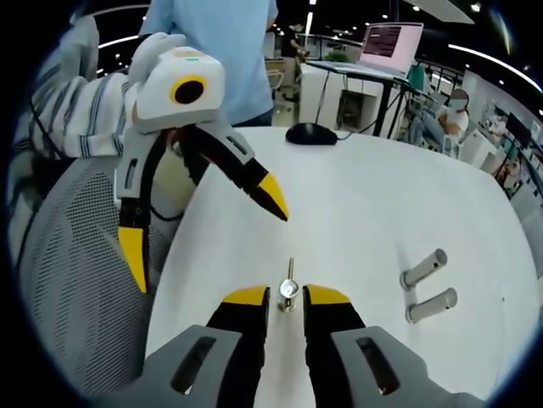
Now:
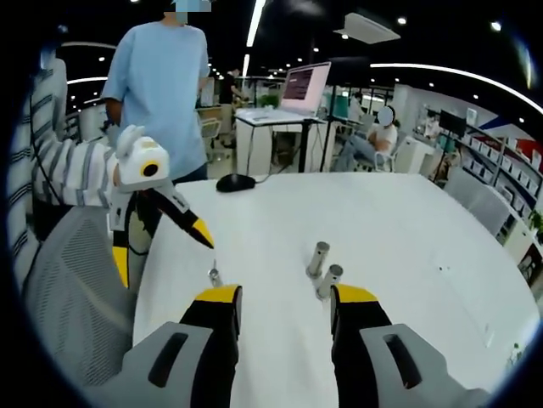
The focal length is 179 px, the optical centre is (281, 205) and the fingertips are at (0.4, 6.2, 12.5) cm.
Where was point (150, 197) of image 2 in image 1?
[189, 138]
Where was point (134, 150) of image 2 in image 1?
[160, 63]
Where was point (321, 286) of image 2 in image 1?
[416, 304]
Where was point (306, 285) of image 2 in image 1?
[397, 298]
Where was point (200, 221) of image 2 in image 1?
[270, 178]
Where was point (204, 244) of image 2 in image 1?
[274, 213]
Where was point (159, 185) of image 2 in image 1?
[204, 120]
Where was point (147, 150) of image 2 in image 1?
[183, 60]
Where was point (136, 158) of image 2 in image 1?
[162, 73]
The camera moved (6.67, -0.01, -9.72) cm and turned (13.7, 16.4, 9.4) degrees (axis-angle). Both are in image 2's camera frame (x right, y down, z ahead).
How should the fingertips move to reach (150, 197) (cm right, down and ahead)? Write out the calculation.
In image 1: (189, 138)
Lens distortion: too large to triangulate
Depth ≈ 21.7 cm
Right of the camera ≈ -19.7 cm
Down from the camera ≈ -1.3 cm
From the fingertips = (right, down, depth) − fingertips = (-19.7, -1.3, 21.7) − (0.4, 6.2, 12.5) = (-20.1, -7.5, 9.2) cm
Between the fingers? no
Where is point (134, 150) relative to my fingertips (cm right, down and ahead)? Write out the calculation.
In image 1: (160, 63)
Lens distortion: too large to triangulate
Depth ≈ 16.0 cm
Right of the camera ≈ -18.5 cm
Down from the camera ≈ -7.1 cm
From the fingertips = (right, down, depth) − fingertips = (-18.5, -7.1, 16.0) − (0.4, 6.2, 12.5) = (-18.9, -13.3, 3.5) cm
Between the fingers? no
